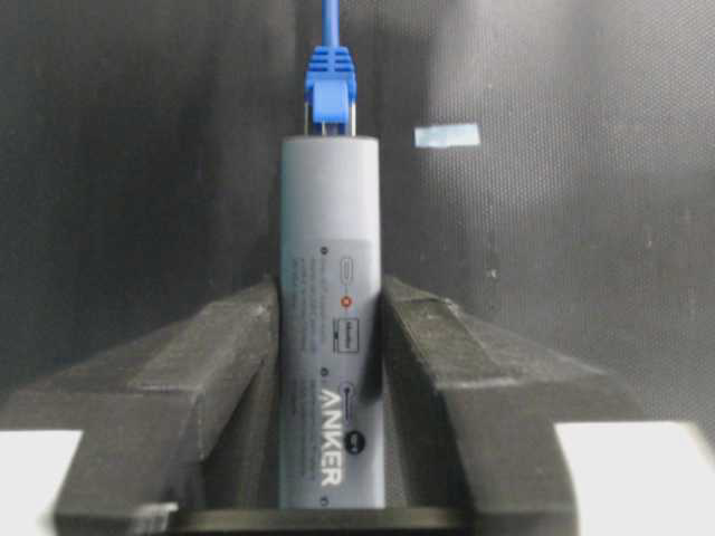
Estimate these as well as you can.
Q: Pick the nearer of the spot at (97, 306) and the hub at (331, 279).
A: The hub at (331, 279) sits closer.
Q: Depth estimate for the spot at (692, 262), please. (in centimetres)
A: Estimated at 17.9 centimetres.
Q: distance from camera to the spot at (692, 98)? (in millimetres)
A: 182 millimetres from the camera.
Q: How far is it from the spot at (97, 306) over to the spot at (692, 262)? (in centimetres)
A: About 14.9 centimetres apart.
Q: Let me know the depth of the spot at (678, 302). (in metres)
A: It's 0.178 metres away.
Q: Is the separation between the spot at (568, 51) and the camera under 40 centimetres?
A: yes
